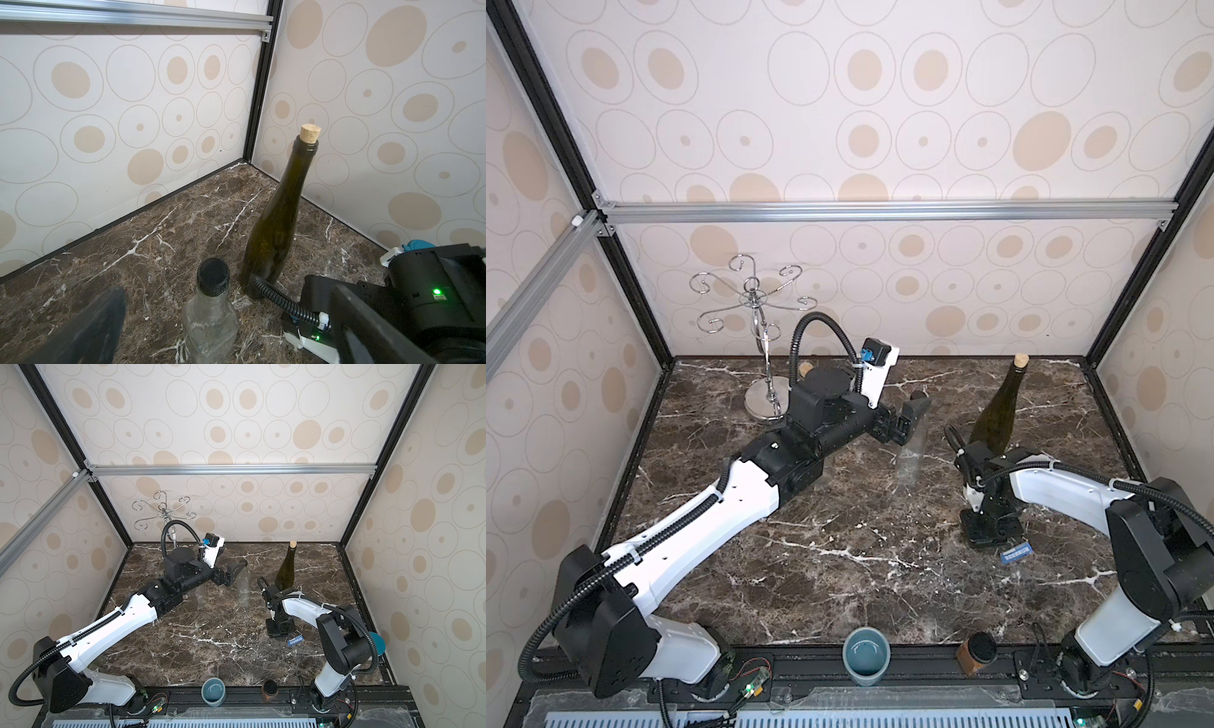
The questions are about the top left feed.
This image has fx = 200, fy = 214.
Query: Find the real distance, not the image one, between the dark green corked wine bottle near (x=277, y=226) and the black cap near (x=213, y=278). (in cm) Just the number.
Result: 16.7
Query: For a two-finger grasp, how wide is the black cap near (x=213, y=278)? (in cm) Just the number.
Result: 2.7
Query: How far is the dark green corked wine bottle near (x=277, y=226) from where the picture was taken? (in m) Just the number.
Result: 0.312
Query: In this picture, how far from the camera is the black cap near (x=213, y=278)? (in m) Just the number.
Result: 0.170
